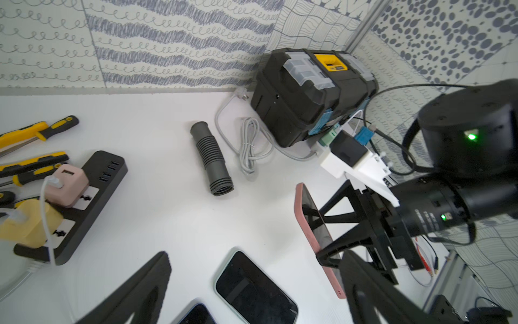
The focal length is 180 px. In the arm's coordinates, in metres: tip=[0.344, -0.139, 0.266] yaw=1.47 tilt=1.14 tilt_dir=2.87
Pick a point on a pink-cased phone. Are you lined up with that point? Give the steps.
Pink-cased phone: pixel (299, 214)
Spot straight below the gripper: (200, 288)
Error right in the image ≈ 0.094 m
Error up in the image ≈ 0.068 m
Image right, in the arm's axes = (cos(yaw), sin(yaw)) = (cos(1.47), sin(1.47)) = (0.101, 0.995)
Image up, in the arm's axes = (-sin(yaw), cos(yaw)) = (-0.995, 0.101)
Move = error right * image right + error up * image up = 0.094 * (0.101, 0.995) + 0.068 * (-0.995, 0.101) = (-0.058, 0.100) m
Target = tip + move = (0.344, -0.139) + (-0.058, 0.100) = (0.286, -0.039) m
Length of the move = sqrt((-0.058)^2 + 0.100^2) = 0.116 m
Lined up (within 0.02 m)? 0.116 >= 0.02, so no
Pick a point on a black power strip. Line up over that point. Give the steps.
Black power strip: pixel (105, 169)
Spot straight below the gripper: (200, 288)
Error right in the image ≈ -0.186 m
Error up in the image ≈ 0.152 m
Image right, in the arm's axes = (cos(yaw), sin(yaw)) = (cos(1.47), sin(1.47)) = (0.101, 0.995)
Image up, in the arm's axes = (-sin(yaw), cos(yaw)) = (-0.995, 0.101)
Move = error right * image right + error up * image up = -0.186 * (0.101, 0.995) + 0.152 * (-0.995, 0.101) = (-0.170, -0.170) m
Target = tip + move = (0.344, -0.139) + (-0.170, -0.170) = (0.174, -0.309) m
Length of the move = sqrt((-0.170)^2 + (-0.170)^2) = 0.240 m
Already lined up (within 0.02 m)? 0.240 >= 0.02, so no
